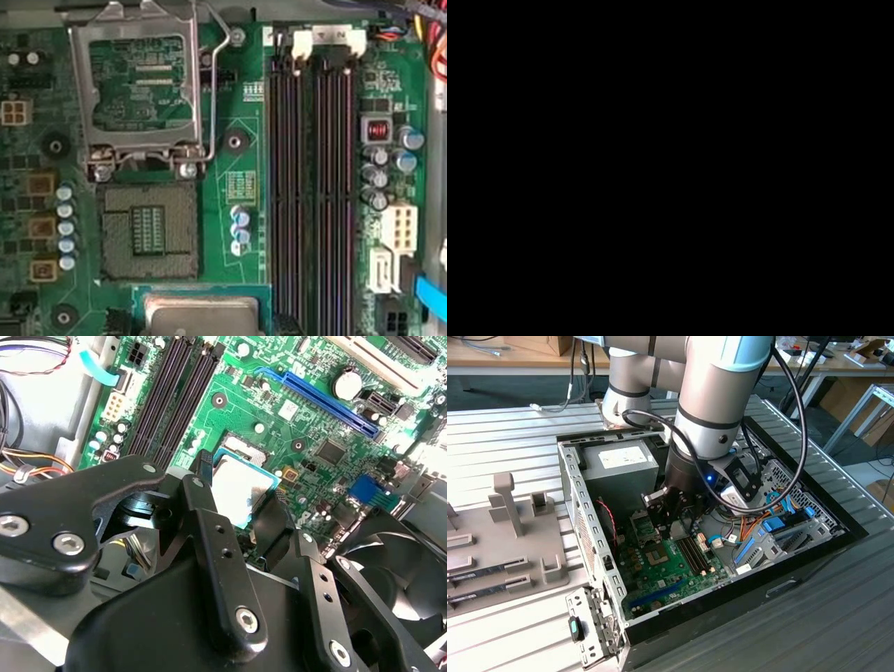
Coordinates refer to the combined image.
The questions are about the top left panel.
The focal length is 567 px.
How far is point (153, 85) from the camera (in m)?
0.234
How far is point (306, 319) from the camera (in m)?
0.237
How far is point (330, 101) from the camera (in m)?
0.230
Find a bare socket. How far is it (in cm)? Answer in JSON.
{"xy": [150, 233], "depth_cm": 23.8}
